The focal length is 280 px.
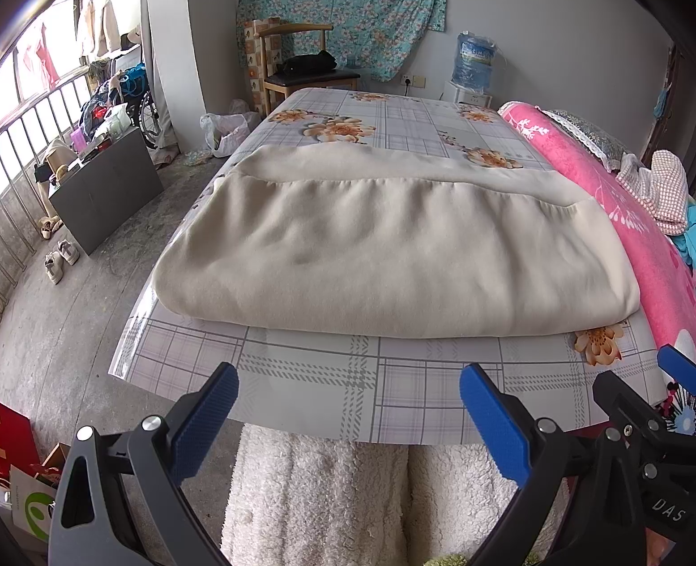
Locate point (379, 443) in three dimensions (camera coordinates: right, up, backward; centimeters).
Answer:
(2.3, -11.6, -17.3)

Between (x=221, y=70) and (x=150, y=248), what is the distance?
1171 mm

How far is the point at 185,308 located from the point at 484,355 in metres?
0.231

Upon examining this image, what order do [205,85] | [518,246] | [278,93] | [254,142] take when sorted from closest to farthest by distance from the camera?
[518,246] → [254,142] → [205,85] → [278,93]

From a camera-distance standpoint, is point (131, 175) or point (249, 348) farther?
point (131, 175)

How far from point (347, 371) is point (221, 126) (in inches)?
62.27

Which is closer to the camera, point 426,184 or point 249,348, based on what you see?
point 249,348

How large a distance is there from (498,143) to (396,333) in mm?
495

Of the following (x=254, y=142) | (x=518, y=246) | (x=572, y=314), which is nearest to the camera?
(x=572, y=314)

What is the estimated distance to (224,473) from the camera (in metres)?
0.496

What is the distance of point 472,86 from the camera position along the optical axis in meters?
1.299

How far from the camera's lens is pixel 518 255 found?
217mm

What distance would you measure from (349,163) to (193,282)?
19.6 centimetres

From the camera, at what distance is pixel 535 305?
0.183m

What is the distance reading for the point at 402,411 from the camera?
0.169 m

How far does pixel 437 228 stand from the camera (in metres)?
0.224

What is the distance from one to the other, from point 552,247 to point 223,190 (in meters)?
0.342

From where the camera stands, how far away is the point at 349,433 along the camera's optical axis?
16.2 centimetres

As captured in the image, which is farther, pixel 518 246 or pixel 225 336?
pixel 518 246

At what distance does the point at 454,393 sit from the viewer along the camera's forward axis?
174 millimetres

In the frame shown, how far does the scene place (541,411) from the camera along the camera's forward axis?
160mm

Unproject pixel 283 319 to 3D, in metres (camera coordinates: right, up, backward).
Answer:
(-0.044, -0.025, -0.183)

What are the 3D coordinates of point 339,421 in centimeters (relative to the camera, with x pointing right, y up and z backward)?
(-0.5, -9.1, -16.6)
